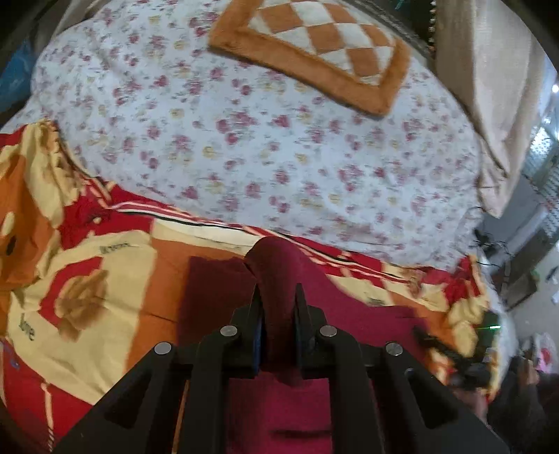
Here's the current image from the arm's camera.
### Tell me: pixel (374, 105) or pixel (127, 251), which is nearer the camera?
pixel (127, 251)

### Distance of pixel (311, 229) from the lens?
17.5 inches

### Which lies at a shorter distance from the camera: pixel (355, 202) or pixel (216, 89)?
pixel (216, 89)

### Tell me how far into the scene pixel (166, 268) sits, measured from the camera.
11.2 inches

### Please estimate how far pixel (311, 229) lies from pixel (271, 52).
14.4 inches

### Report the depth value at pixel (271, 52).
11.3 inches

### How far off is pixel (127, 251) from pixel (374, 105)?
20.6 inches

